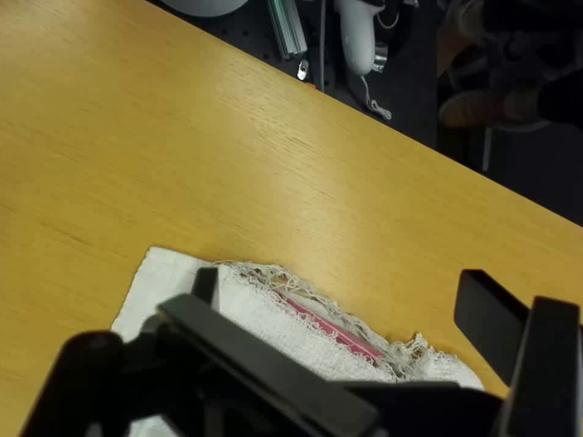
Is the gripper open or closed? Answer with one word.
Open
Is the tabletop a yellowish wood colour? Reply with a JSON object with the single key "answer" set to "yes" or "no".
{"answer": "yes"}
How far off is the spot at (356, 307) from whoever took this picture? Roughly is fine.
0.41 metres.
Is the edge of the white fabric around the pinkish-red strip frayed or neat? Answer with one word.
Frayed
Does the gap between the lens and the spot at (333, 330) exceed 0.2 metres? Reply YES or NO.
YES.
How distant is the spot at (159, 285) from the spot at (333, 330)? Roughly is fine.
0.15 metres.
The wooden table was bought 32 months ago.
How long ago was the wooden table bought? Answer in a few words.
32 months ago
